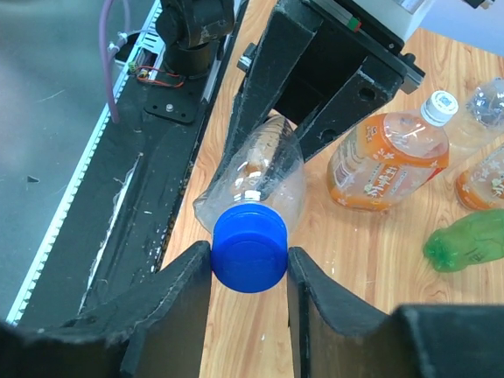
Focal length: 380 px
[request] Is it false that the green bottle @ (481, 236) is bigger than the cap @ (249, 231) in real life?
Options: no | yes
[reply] no
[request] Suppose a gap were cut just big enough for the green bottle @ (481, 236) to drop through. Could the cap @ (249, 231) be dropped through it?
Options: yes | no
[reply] yes
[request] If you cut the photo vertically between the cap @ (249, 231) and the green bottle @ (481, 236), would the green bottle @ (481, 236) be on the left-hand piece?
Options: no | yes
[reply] no
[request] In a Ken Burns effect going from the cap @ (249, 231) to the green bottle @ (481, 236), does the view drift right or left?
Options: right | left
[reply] right
